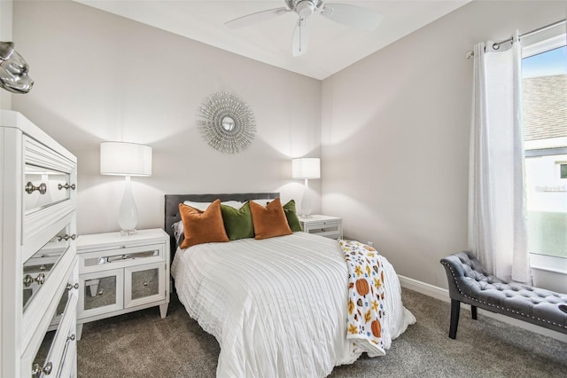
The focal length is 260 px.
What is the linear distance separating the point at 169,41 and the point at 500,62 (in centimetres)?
326

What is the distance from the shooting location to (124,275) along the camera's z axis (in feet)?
7.04

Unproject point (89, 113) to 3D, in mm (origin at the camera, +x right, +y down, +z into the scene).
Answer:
(-1868, -728, 2500)

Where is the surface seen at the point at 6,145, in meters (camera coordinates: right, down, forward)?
(-0.64, -0.10, 0.60)

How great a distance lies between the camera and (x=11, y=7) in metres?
2.16

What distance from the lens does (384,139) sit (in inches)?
128

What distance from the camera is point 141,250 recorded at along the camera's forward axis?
2230 mm

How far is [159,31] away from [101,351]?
3051mm

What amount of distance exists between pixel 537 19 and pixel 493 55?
334mm

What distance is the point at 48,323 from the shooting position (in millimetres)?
864

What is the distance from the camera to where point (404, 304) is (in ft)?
8.50

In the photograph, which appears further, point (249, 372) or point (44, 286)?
point (249, 372)

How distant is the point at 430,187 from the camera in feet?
9.19

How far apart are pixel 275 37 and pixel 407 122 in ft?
6.01

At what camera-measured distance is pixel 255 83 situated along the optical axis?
3.55m

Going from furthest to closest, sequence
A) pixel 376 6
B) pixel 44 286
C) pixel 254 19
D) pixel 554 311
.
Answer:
pixel 376 6 → pixel 254 19 → pixel 554 311 → pixel 44 286

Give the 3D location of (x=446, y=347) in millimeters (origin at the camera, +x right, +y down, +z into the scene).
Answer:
(1185, 1146, 1886)

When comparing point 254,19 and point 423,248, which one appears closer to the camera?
point 254,19

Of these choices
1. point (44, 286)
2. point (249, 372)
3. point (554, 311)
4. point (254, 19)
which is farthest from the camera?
point (254, 19)

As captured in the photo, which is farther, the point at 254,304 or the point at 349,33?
the point at 349,33

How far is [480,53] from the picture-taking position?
2307 mm

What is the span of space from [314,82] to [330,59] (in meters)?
0.61

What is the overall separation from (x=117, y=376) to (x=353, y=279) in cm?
161
